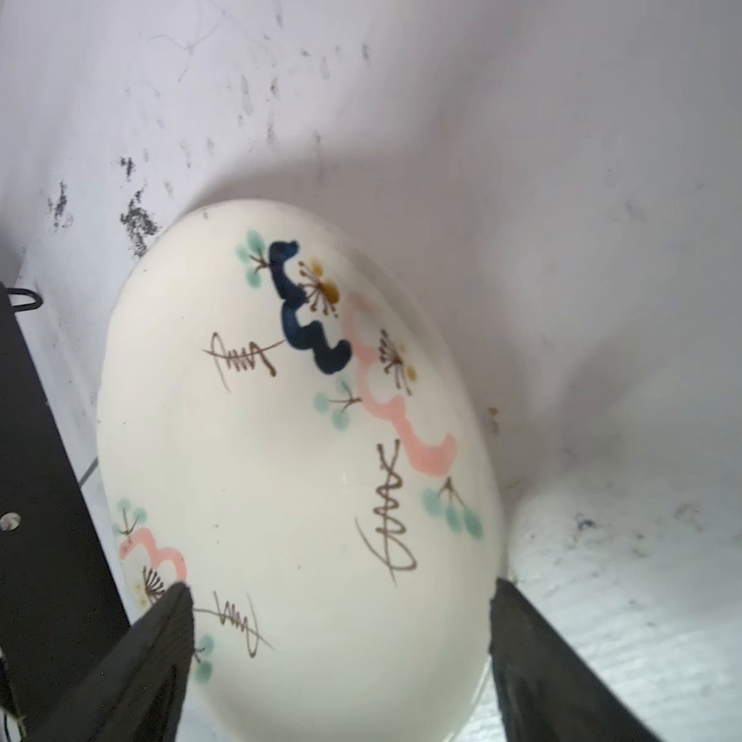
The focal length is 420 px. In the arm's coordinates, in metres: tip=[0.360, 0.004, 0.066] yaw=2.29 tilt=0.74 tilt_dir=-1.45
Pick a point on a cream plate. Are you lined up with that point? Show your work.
Cream plate: at (296, 470)
Going straight down, the gripper lands at: (420, 531)
Offset right in the picture ≈ -0.052 m
Offset up in the picture ≈ 0.009 m
Picture right, in the arm's axes = (cos(yaw), sin(yaw)) = (cos(2.29), sin(2.29)) = (-0.659, 0.752)
Picture up, in the arm's axes = (-sin(yaw), cos(yaw)) = (-0.752, -0.659)
Move = offset right * picture right + offset up * picture up = -0.052 * (-0.659, 0.752) + 0.009 * (-0.752, -0.659) = (0.028, -0.045) m
Goal = tip + move = (0.360, 0.004) + (0.028, -0.045) = (0.388, -0.041) m
Distance to move = sqrt(0.028^2 + (-0.045)^2) = 0.053 m
Lined up (within 0.02 m)? 0.053 >= 0.02, so no
